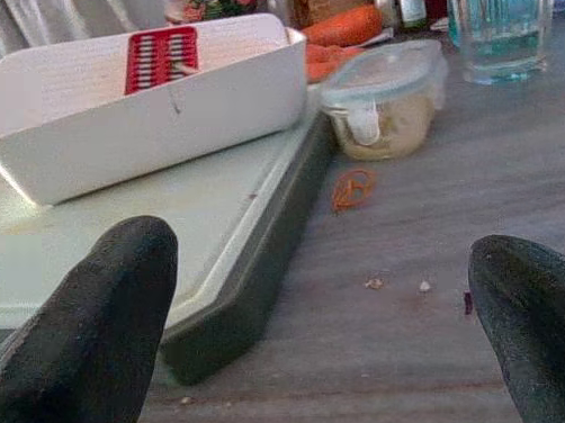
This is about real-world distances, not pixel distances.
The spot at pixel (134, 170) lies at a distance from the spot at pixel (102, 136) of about 0.027 m.
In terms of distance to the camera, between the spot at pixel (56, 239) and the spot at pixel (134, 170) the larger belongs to the spot at pixel (134, 170).
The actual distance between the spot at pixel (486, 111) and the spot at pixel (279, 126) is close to 0.127 m.
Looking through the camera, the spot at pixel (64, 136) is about 0.259 m away.
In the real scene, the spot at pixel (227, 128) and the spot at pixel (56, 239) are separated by 0.111 m, point to point.
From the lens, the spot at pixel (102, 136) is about 0.263 m away.
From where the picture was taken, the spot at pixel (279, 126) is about 0.277 m away.
